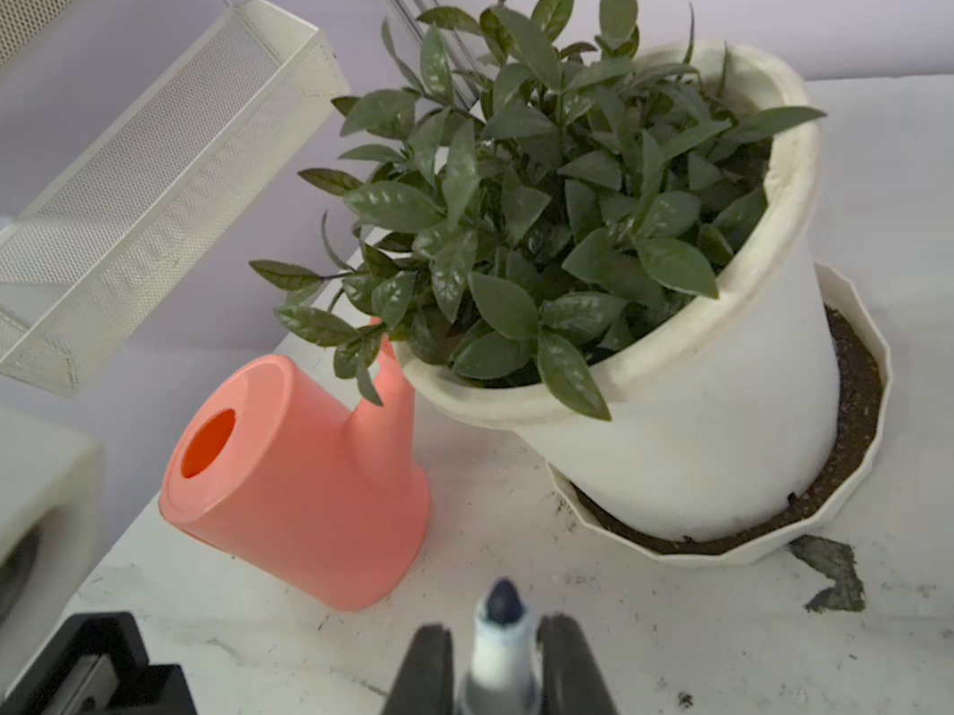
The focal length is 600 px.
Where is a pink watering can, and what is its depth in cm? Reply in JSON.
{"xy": [296, 483], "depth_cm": 29.7}
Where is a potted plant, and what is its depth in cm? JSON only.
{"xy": [581, 275], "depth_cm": 16.2}
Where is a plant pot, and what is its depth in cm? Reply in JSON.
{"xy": [724, 390], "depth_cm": 19.0}
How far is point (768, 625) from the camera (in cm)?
23.4
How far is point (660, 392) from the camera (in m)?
0.18
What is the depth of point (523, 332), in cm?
16.5
